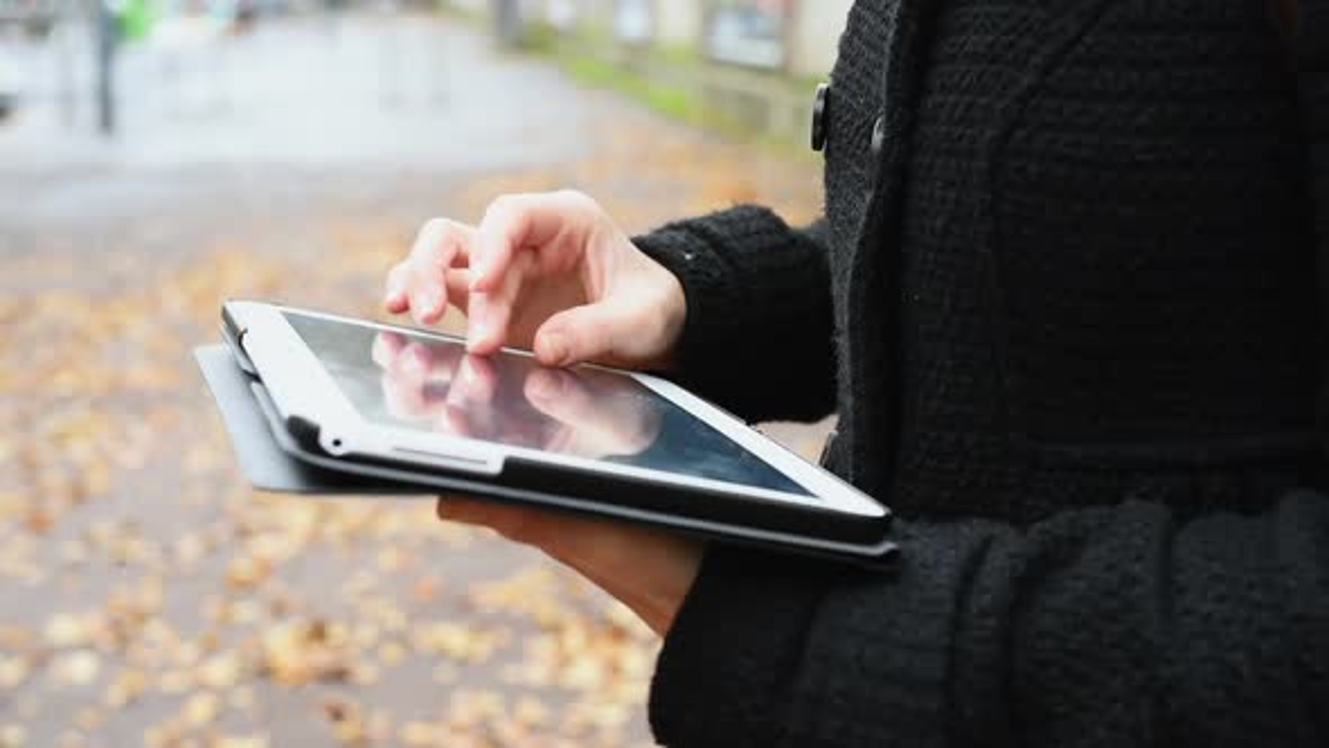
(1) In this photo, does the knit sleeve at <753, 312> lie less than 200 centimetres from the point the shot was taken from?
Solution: Yes
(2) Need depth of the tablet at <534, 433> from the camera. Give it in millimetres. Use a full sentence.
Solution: From where the picture was taken, the tablet at <534, 433> is about 906 millimetres away.
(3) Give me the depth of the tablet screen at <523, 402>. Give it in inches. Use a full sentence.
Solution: The tablet screen at <523, 402> has a depth from the camera of 38.0 inches.
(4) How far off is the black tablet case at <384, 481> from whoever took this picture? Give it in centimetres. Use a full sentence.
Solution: The black tablet case at <384, 481> is at a depth of 85.1 centimetres.
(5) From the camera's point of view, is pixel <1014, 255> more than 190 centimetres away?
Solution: No
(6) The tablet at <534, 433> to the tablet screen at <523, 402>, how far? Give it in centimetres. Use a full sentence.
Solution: The actual distance between the tablet at <534, 433> and the tablet screen at <523, 402> is close to 6.1 centimetres.
